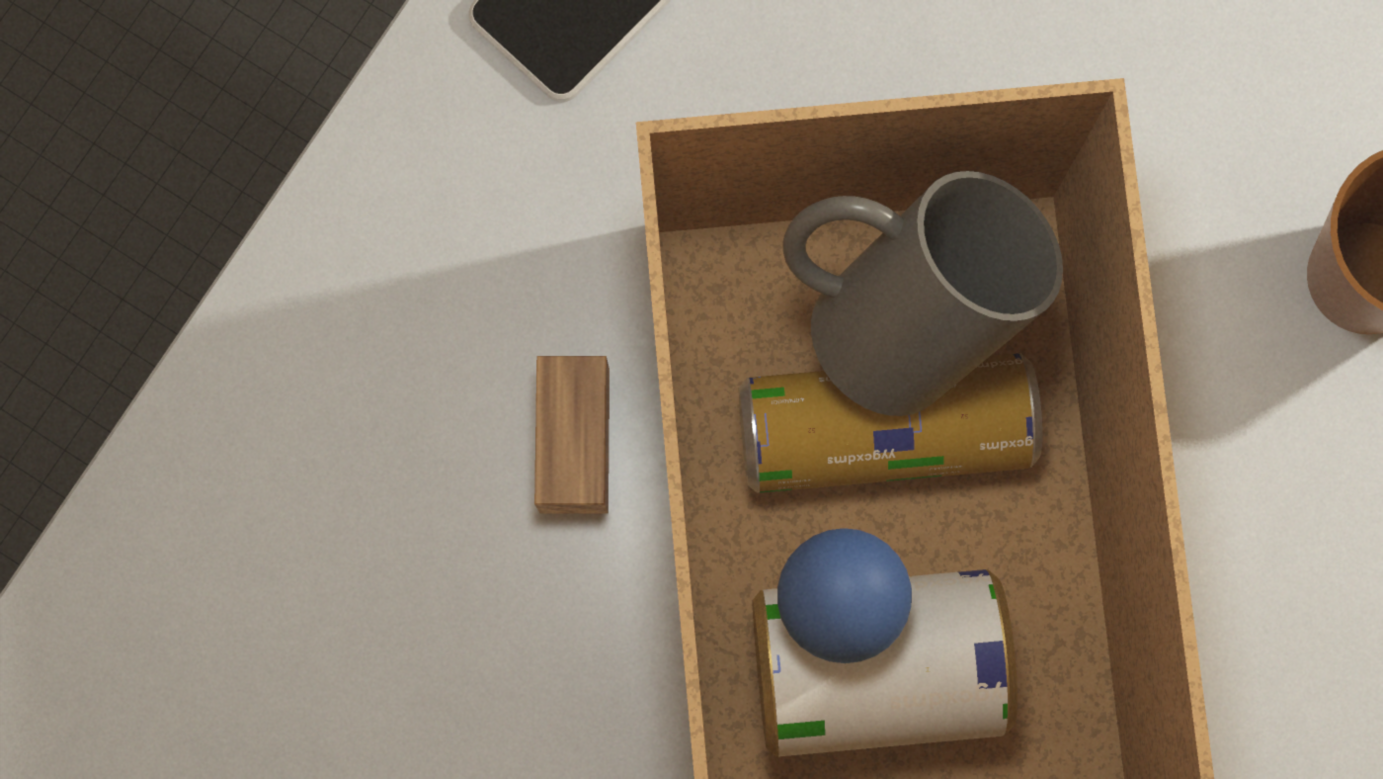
Q1. Camera-to-surface at 801,645 range?
A1. 0.963 metres

Q2. What's the camera depth reading for the ball near 844,595?
A2. 0.943 metres

Q3. How far does the camera sit from the block near 572,435?
A3. 1.049 metres

Q4. Checking: how far is the mug near 903,300 from my camera right now?
A4. 0.952 metres

Q5. Give the depth of the can near 875,447 relative to the camera.
A5. 1.030 metres

Q6. Find the depth of the surface at 343,135.
A6. 1.112 metres

Q7. What's the z-distance of the surface at 780,593 from the camera?
A7. 0.963 metres

